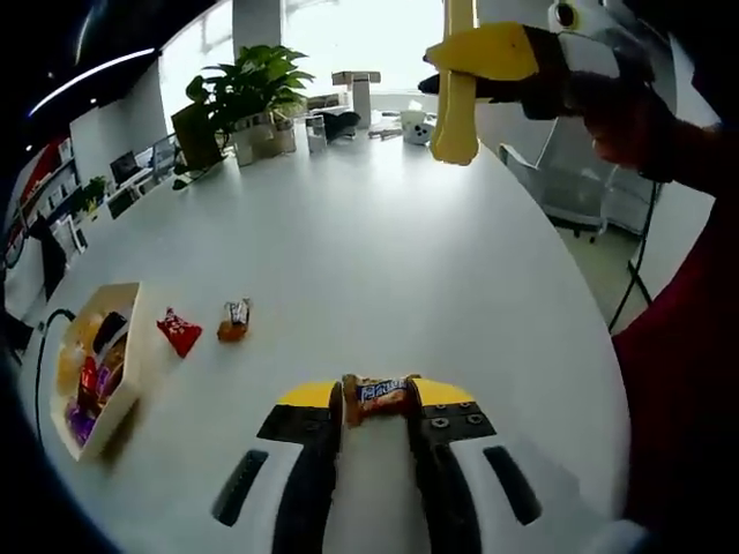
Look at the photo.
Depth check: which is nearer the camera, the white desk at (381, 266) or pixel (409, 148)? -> white desk at (381, 266)
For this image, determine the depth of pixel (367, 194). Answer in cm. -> 31.6
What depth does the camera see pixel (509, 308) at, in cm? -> 16.3
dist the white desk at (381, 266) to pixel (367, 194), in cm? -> 15.2
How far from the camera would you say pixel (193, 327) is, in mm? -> 150
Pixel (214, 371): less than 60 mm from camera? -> No.
